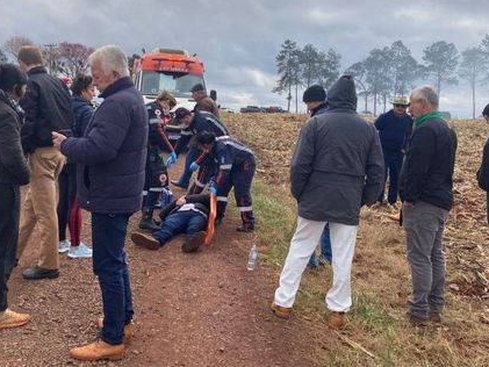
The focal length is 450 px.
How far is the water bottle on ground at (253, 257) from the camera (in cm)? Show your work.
Edges: (255, 243), (250, 271)
Real span ~ 35.0 cm
Span in pixels = sqrt((255 - 250)**2 + (271 - 243)**2) = 28 px
Depth = focal length * real span / span in pixels = 450 * 35.0 / 28 = 562.5 cm
